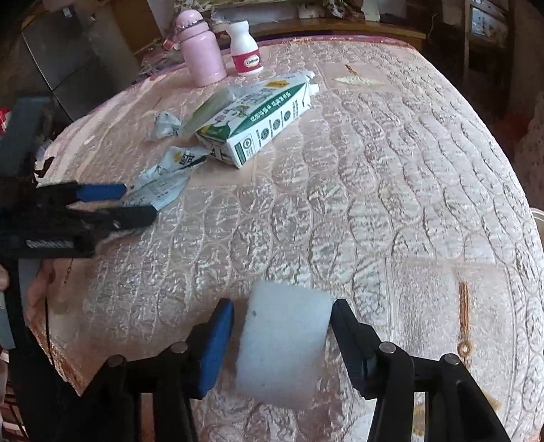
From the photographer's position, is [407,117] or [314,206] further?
[407,117]

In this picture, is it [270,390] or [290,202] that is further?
[290,202]

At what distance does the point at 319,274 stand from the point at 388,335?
0.182ft

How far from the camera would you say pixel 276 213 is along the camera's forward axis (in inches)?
6.52

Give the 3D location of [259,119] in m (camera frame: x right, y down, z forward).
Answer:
(-0.011, -0.088, 0.185)

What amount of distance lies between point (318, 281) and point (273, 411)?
8.1 cm

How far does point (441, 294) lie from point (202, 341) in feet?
0.439

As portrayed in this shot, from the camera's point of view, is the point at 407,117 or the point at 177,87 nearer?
the point at 407,117

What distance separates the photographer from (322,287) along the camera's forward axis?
0.129m

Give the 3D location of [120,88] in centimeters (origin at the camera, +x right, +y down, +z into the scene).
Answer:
(-148.5, -133.9, 162.5)

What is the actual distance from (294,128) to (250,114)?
5.8 centimetres

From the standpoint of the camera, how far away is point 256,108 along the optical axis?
187 mm

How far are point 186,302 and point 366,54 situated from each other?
51.3 centimetres

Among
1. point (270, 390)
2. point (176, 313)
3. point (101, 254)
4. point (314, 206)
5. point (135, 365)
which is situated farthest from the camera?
point (101, 254)

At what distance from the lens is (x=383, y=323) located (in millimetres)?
108

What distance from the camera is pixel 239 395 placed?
101 millimetres

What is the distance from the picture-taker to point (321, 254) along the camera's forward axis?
140 millimetres

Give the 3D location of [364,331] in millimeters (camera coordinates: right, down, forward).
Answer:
(37, 44, 79)

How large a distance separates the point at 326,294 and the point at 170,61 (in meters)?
1.615

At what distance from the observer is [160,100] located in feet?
1.351

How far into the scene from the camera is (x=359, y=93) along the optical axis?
0.250 meters

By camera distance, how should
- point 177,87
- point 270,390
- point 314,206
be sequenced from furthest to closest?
point 177,87 > point 314,206 > point 270,390

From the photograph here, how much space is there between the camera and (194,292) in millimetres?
145
